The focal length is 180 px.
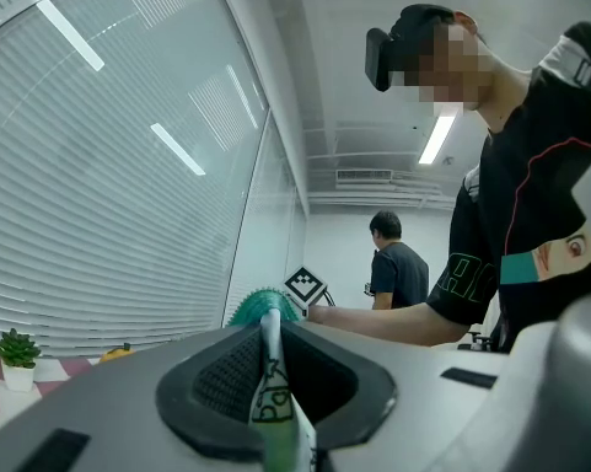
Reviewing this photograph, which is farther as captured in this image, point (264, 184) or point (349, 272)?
point (349, 272)

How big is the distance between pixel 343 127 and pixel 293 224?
155.2cm

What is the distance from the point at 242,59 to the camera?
80.1 cm

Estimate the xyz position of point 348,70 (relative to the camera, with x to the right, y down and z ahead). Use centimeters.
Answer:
(66.0, -181.8, 163.4)

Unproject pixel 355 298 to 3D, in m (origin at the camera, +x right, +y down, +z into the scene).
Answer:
(0.905, 0.920, 2.700)

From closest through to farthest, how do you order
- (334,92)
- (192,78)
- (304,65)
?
1. (192,78)
2. (304,65)
3. (334,92)

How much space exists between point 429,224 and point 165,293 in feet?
12.149

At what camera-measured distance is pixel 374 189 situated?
2823 mm

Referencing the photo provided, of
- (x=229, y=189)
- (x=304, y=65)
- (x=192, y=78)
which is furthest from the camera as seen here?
(x=304, y=65)

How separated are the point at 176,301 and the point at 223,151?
0.651 meters

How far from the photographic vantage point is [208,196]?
26.47 inches

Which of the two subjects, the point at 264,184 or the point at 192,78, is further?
the point at 264,184

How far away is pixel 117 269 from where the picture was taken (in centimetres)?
33.0

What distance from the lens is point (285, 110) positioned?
1.584 metres

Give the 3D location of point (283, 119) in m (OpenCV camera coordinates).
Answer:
(-0.086, -1.065, 1.521)

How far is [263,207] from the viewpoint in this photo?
1.212 meters

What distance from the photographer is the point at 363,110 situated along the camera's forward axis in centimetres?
207.7

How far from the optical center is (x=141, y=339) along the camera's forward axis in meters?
0.386

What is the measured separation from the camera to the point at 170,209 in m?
0.493

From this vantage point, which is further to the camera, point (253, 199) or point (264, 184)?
point (264, 184)

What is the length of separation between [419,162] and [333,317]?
8.469 feet

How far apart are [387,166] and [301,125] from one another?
1.556 meters

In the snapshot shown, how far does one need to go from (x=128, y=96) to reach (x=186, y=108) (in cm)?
23.2
